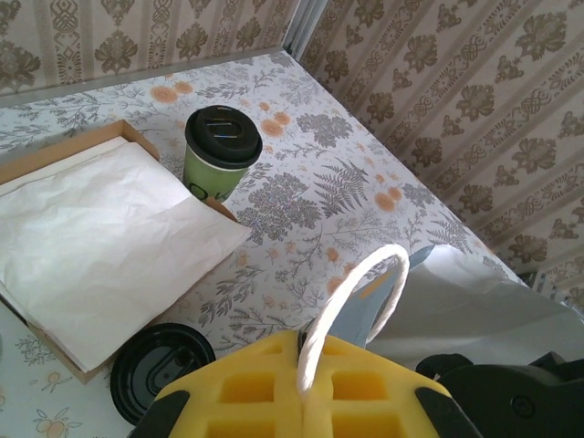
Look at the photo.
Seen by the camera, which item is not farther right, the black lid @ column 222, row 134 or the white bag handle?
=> the black lid
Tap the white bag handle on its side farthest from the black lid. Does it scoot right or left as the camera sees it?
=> left
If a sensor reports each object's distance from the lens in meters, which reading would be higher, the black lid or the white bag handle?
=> the black lid
